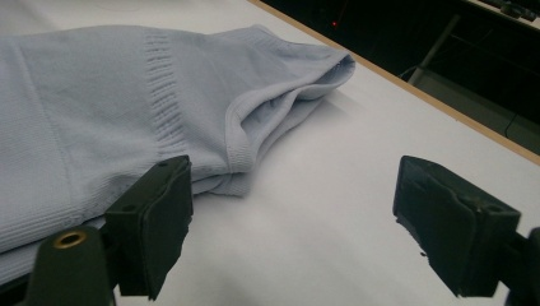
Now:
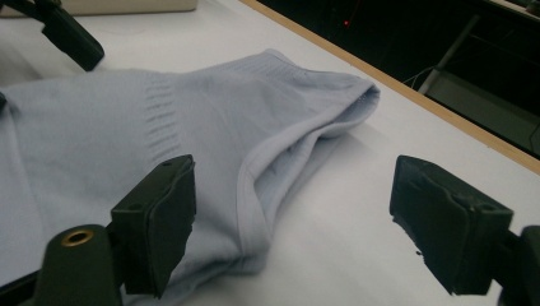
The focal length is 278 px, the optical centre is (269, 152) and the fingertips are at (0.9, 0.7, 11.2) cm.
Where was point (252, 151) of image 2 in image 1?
[239, 97]
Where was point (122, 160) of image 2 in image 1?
[126, 90]
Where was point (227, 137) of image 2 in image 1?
[217, 82]
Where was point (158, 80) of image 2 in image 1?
[157, 32]
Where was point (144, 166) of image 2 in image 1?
[145, 96]
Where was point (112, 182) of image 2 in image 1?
[117, 109]
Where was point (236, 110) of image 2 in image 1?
[225, 64]
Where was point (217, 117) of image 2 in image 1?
[208, 66]
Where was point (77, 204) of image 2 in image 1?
[85, 125]
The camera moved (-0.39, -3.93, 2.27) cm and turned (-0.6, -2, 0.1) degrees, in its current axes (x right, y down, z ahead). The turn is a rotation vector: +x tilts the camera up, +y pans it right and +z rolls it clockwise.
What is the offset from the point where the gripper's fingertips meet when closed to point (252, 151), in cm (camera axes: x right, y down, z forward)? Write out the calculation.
Same point in image 1: (239, 97)
Lens distortion: small
Without the rotation = (239, 97) rotated by (0.6, 2, -0.1) degrees = (249, 94)
Disparity in y = 94 - 151 = -57 px
Pixels from centre = 94 - 152 = -58 px
Depth = (focal length × move down - pixels from centre × move ahead) / disparity = (278 × (-3.93) - (-58) × 2.27) / (-57) = (-1092.54 - (-131.66)) / (-57) = -960.88 / (-57) = 16.9 cm
Right of the camera = (x - centre x) × depth / focal length = (252 - 269) × 16.9 / 278 = -1.0 cm
Down from the camera = (y - centre y) × depth / focal length = (151 - 152) × 16.9 / 278 = -0.1 cm
From the fingertips = (right, down, depth) - fingertips = (-1.0, -0.1, 16.9) - (0.9, 0.7, 11.2) = (-1.9, -0.8, 5.7) cm
Is that point where the fingertips would close? no
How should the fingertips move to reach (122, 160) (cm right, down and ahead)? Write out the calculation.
Same point in image 1: (126, 90)
Lens distortion: small
Without the rotation = (126, 90) rotated by (0.6, 2, -0.1) degrees = (138, 88)
Disparity in y = 88 - 160 = -72 px
Pixels from centre = 88 - 152 = -64 px
Depth = (focal length × move down - pixels from centre × move ahead) / disparity = (278 × (-3.93) - (-64) × 2.27) / (-72) = (-1092.54 - (-145.28)) / (-72) = -947.26 / (-72) = 13.2 cm
Right of the camera = (x - centre x) × depth / focal length = (122 - 269) × 13.2 / 278 = -7.0 cm
Down from the camera = (y - centre y) × depth / focal length = (160 - 152) × 13.2 / 278 = 0.4 cm
From the fingertips = (right, down, depth) - fingertips = (-7.0, 0.4, 13.2) - (0.9, 0.7, 11.2) = (-7.9, -0.3, 2.0) cm
Is that point where the fingertips would close? no
